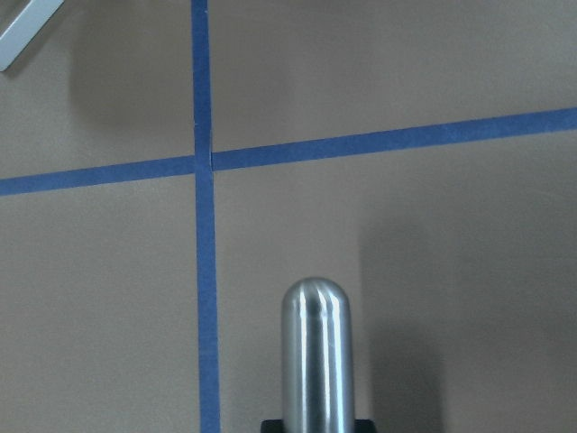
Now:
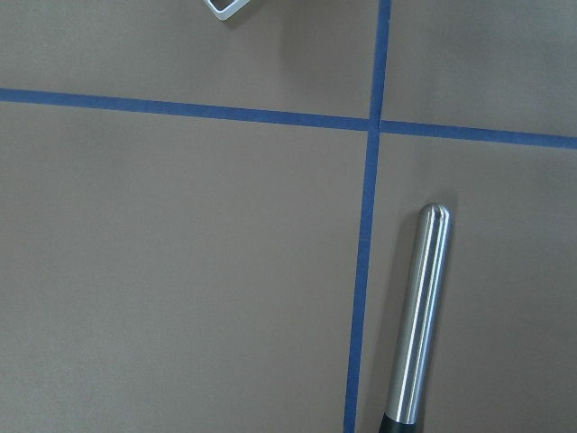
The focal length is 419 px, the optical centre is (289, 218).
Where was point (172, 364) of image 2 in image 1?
out of view
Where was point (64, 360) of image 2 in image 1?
out of view
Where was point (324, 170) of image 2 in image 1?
[135, 245]
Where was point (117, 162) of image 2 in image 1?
out of view
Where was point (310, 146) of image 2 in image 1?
[114, 212]
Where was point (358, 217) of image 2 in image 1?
[193, 315]
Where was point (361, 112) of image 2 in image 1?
[183, 148]
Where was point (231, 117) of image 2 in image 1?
[11, 191]
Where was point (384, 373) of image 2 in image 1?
out of view
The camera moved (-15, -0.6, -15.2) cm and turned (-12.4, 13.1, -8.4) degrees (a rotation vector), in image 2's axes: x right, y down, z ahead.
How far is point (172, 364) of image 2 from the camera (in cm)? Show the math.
Match in image 1: out of view, so can't triangulate
Depth ≈ 34.3 cm
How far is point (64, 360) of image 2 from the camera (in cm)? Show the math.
Match in image 1: out of view, so can't triangulate
Depth ≈ 34.0 cm
